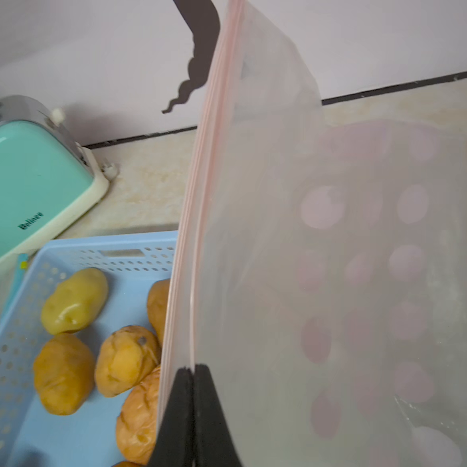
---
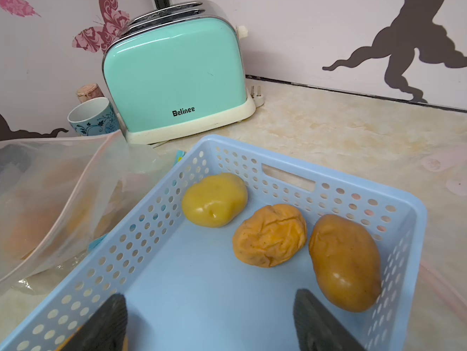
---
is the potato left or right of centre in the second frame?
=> right
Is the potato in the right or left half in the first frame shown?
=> left
